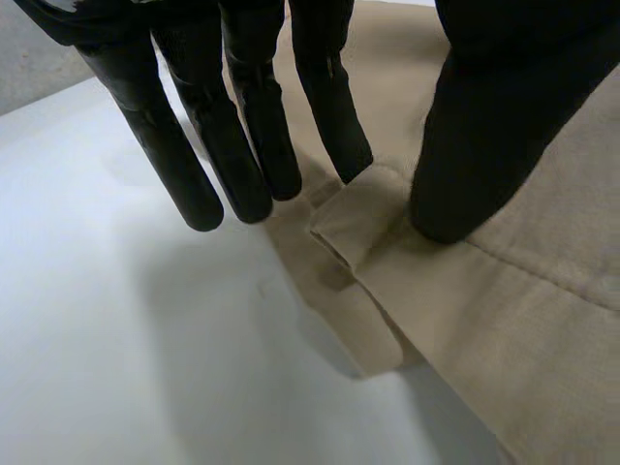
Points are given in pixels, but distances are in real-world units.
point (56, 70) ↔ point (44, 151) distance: 169 millimetres
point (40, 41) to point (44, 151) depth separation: 76 millimetres
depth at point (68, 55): 494 millimetres
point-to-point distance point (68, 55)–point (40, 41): 31 millimetres
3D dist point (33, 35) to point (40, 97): 72 millimetres
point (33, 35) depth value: 466 millimetres
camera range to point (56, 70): 492 millimetres
